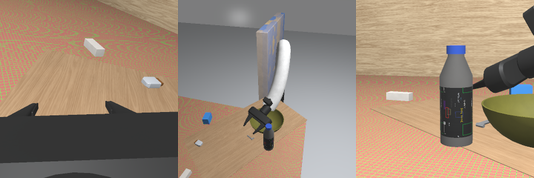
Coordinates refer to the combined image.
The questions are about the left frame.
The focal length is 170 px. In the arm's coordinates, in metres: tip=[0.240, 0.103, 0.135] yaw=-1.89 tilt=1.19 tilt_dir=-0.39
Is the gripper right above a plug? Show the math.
Plug: at (152, 82)
Going straight down, the gripper lands at: (59, 158)
Offset right in the picture ≈ 0.183 m
Offset up in the picture ≈ 0.173 m
Picture right, in the arm's axes = (cos(yaw), sin(yaw)) = (cos(-1.89), sin(-1.89)) = (-0.314, -0.949)
Picture up, in the arm's axes = (-sin(yaw), cos(yaw)) = (0.949, -0.314)
Move = offset right * picture right + offset up * picture up = 0.183 * (-0.314, -0.949) + 0.173 * (0.949, -0.314) = (0.107, -0.228) m
New position = tip + move = (0.240, 0.103) + (0.107, -0.228) = (0.347, -0.125) m
Length of the move = sqrt(0.107^2 + (-0.228)^2) = 0.252 m
Lined up (within 0.02 m)? 0.252 >= 0.02, so no
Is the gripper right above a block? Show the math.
Block: at (94, 47)
Going straight down, the gripper lands at: (59, 158)
Offset right in the picture ≈ 0.075 m
Offset up in the picture ≈ 0.299 m
Picture right, in the arm's axes = (cos(yaw), sin(yaw)) = (cos(-1.89), sin(-1.89)) = (-0.314, -0.949)
Picture up, in the arm's axes = (-sin(yaw), cos(yaw)) = (0.949, -0.314)
Move = offset right * picture right + offset up * picture up = 0.075 * (-0.314, -0.949) + 0.299 * (0.949, -0.314) = (0.260, -0.165) m
New position = tip + move = (0.240, 0.103) + (0.260, -0.165) = (0.500, -0.062) m
Length of the move = sqrt(0.260^2 + (-0.165)^2) = 0.308 m
Lined up (within 0.02 m)? 0.308 >= 0.02, so no
